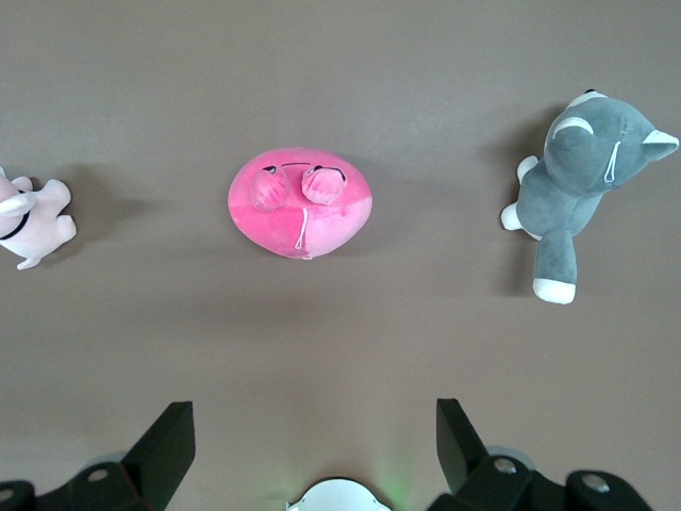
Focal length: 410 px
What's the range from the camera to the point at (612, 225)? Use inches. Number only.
24.7
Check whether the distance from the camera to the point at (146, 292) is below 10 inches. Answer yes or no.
no
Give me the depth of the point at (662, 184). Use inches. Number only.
24.1
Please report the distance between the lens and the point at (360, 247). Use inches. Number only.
25.3
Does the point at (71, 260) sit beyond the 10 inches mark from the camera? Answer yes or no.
yes
